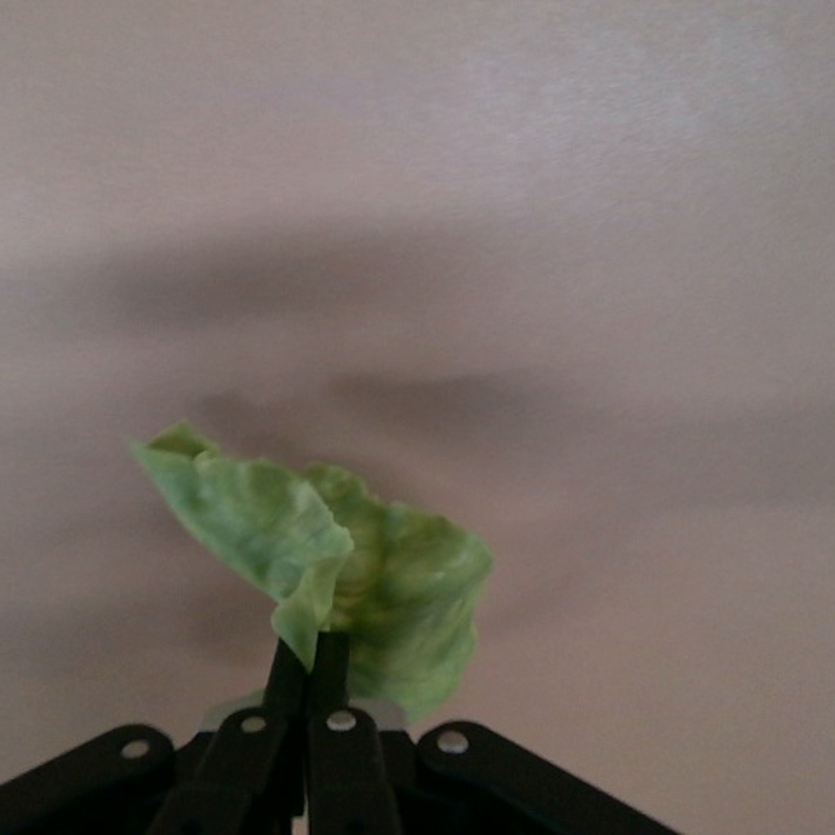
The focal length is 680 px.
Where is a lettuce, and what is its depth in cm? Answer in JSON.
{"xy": [387, 574], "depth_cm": 16.1}
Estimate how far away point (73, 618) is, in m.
0.289
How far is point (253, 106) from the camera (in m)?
0.216
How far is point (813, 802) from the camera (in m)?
0.284
